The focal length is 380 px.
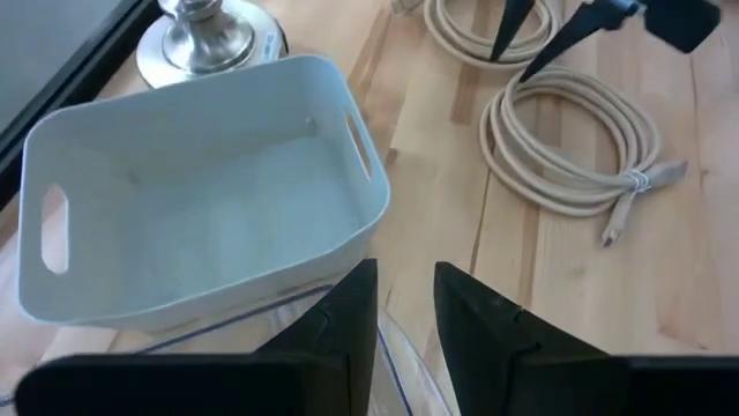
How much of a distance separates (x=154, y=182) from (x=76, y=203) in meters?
0.07

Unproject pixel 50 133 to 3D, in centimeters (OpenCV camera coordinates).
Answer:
(-20.8, -5.0, 23.8)

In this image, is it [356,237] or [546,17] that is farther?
[546,17]

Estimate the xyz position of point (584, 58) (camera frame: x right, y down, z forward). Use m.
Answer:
(0.220, -0.159, 0.385)

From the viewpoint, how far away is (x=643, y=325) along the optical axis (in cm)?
29.3

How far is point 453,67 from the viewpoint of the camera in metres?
0.37

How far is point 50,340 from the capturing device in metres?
0.27

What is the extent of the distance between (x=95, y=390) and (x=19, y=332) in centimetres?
33.6

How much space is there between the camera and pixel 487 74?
371 millimetres

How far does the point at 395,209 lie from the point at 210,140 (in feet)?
0.53

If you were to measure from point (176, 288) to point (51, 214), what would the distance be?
4.41 inches

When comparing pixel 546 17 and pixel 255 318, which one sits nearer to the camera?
pixel 255 318

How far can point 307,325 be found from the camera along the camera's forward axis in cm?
6.8

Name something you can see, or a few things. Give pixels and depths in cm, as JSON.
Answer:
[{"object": "white bin", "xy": [196, 198], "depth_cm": 31.0}]

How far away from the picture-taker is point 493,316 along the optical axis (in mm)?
71

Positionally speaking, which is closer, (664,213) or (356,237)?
(356,237)

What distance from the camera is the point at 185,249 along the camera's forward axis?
0.965 ft

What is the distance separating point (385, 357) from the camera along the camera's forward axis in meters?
0.28
